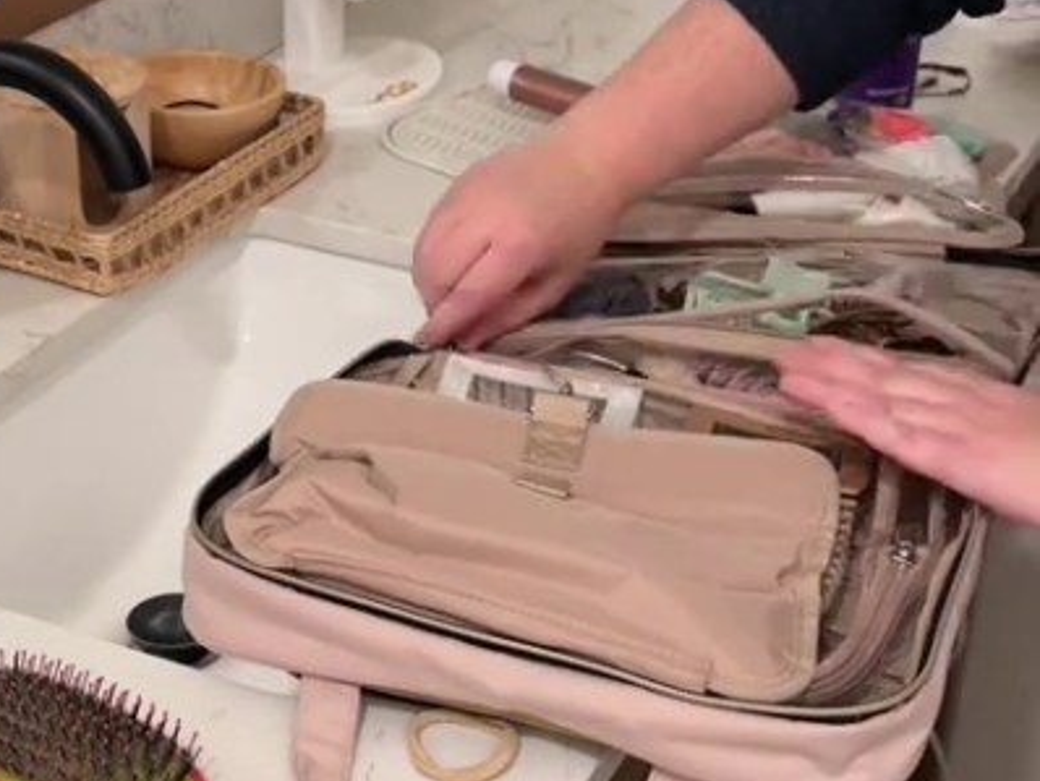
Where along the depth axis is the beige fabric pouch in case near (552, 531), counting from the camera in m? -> 1.33
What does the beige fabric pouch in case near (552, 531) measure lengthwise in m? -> 0.24
